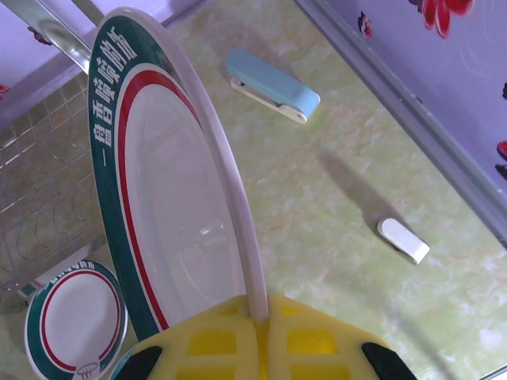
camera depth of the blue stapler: 43cm
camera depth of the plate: 18cm
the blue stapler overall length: 15cm
